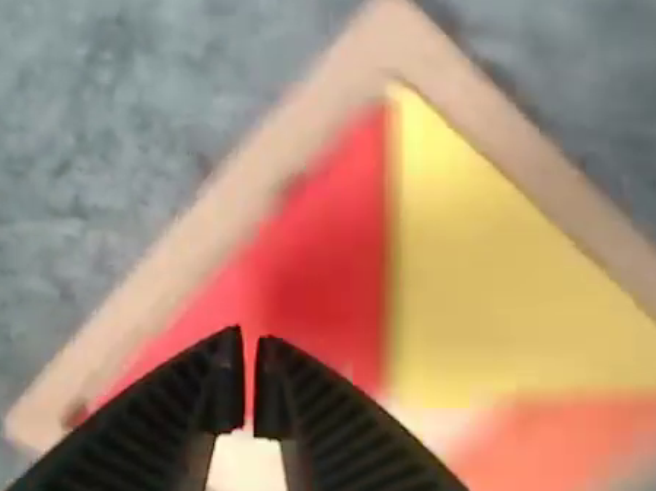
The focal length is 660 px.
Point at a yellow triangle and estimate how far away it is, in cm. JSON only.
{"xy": [505, 311], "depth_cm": 13.9}
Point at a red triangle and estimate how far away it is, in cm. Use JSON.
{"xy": [306, 281], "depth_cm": 13.6}
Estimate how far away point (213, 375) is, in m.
0.11
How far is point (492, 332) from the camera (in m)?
0.14
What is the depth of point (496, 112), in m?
0.12
